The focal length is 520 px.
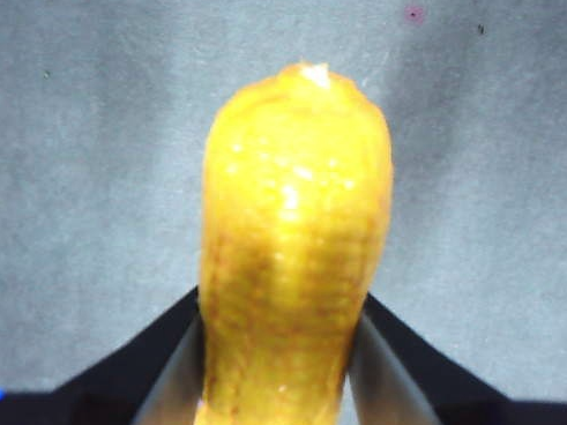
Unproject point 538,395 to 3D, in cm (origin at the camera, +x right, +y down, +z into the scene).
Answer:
(13.8, 9.9, 28.5)

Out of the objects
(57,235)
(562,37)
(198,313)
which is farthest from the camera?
(57,235)

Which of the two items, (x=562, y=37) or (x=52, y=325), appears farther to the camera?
(x=52, y=325)

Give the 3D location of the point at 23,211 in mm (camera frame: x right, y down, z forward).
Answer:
(-151, 0, 304)

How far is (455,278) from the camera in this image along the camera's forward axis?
0.287 m

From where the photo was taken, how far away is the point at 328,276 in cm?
9.9

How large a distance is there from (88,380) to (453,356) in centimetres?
24.4

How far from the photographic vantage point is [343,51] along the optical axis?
28.7cm

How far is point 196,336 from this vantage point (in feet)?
0.355

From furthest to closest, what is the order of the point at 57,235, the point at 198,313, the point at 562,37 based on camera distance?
the point at 57,235, the point at 562,37, the point at 198,313

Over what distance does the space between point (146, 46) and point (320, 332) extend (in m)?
0.241

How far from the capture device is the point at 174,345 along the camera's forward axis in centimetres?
9.6

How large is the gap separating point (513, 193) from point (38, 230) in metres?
0.268

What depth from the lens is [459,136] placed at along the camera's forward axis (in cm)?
28.4

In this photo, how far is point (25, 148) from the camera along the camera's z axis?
30.2 centimetres

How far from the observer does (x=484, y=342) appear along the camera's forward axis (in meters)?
0.287

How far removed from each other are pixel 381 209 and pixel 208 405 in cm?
5.6

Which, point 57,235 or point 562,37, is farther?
point 57,235

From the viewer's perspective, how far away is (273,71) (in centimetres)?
29.0

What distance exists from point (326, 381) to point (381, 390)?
0.013 meters

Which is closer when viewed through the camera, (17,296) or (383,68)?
(383,68)

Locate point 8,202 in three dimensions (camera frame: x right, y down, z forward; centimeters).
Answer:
(-16.0, -0.6, 30.4)

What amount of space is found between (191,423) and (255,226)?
4.6 cm
